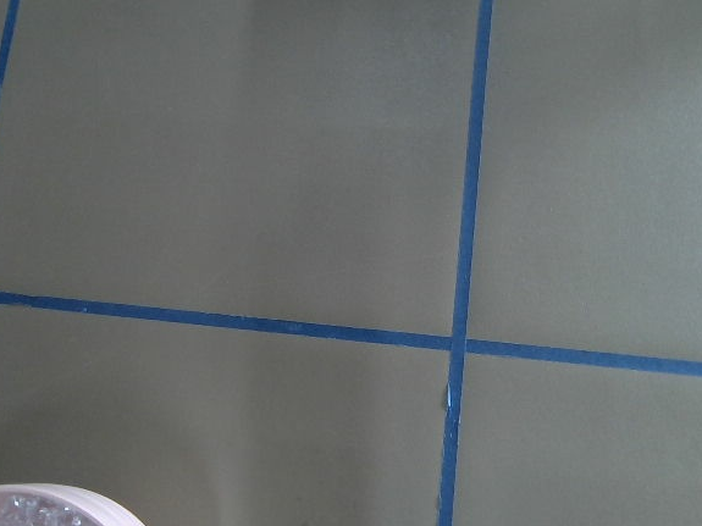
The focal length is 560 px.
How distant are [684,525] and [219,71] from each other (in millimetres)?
479

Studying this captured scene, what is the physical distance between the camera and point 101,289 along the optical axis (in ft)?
1.452

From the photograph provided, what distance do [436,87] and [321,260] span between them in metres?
0.163

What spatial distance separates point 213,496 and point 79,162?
0.937ft

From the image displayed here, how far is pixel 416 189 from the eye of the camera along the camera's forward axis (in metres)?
0.433

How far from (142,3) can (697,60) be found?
446 millimetres

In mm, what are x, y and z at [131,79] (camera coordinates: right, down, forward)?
(-183, -153, 465)

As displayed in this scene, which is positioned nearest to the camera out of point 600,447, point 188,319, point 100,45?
point 600,447

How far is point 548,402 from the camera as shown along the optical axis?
0.404m

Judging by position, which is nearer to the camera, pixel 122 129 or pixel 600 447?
pixel 600 447

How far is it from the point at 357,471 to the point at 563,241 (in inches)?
8.89

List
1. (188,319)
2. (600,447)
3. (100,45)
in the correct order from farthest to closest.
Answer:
1. (100,45)
2. (188,319)
3. (600,447)

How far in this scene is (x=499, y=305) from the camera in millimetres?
416

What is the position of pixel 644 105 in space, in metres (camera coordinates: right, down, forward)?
(0.220, -0.118, 0.428)

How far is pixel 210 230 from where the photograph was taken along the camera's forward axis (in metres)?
0.442

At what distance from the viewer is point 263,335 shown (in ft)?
1.402

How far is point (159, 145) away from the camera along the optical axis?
45.5 centimetres

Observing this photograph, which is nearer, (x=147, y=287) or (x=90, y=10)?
(x=147, y=287)

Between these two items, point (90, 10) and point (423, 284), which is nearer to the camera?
point (423, 284)

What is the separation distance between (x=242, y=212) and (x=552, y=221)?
235mm

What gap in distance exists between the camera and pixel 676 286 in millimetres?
409

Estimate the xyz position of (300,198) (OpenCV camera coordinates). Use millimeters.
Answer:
(-39, -51, 439)

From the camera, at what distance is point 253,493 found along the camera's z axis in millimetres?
412
